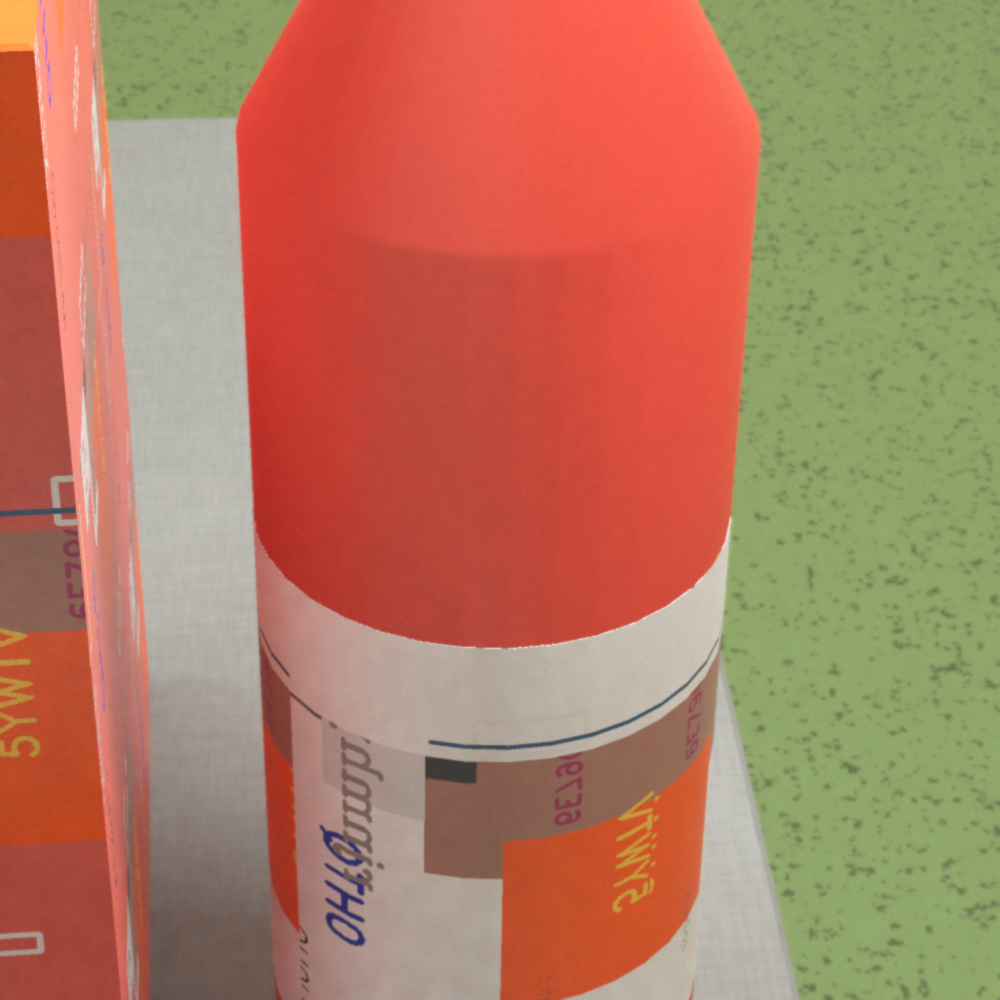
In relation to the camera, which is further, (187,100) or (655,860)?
(187,100)

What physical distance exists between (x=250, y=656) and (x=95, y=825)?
251 mm

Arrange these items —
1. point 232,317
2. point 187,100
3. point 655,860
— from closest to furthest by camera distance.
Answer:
point 655,860 < point 232,317 < point 187,100

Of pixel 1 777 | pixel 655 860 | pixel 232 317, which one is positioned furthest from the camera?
pixel 232 317

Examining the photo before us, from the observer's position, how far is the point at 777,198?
7.808ft

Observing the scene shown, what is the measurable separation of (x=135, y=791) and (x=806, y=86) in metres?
2.062

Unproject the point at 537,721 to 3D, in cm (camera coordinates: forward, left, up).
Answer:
(47.3, -0.7, -3.9)

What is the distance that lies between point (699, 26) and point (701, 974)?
25.7 cm

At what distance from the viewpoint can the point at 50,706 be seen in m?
0.443

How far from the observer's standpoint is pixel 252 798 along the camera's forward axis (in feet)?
2.175

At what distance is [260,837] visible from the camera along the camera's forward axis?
0.651m

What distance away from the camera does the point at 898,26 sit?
2672 millimetres

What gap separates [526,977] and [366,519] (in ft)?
0.349

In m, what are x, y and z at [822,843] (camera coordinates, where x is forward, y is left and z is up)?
(1.695, -0.202, -0.216)

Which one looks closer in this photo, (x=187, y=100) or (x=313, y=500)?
(x=313, y=500)

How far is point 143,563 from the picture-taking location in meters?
0.741

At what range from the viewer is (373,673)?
47.2cm

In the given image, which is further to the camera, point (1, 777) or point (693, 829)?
point (693, 829)

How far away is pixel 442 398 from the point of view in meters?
0.435

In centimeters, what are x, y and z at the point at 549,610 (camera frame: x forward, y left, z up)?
(46.0, -0.8, -1.9)

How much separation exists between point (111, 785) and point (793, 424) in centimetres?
163.1

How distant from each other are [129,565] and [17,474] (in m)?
0.196

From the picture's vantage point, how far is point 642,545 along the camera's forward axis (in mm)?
460
